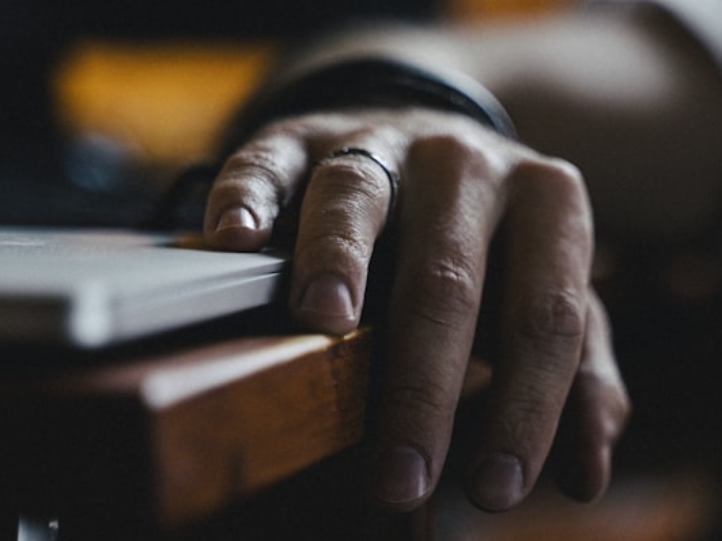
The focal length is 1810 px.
(1) Compute the real length of the dark wristband. [cm] Leave out the unit.
Solution: 6.8
(2) From the camera, how far is the dark wristband in cm? Leave out the unit.
Solution: 48.4
